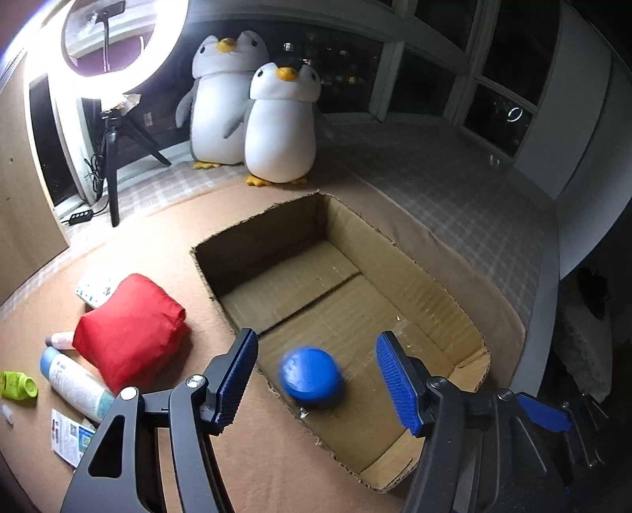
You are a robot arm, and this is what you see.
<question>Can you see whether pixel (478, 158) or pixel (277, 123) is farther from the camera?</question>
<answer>Pixel (478, 158).</answer>
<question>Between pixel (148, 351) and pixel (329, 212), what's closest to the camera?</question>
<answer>Pixel (148, 351).</answer>
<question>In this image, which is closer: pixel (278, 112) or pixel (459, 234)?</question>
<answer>Pixel (278, 112).</answer>
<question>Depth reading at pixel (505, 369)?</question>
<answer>22.8 cm.</answer>
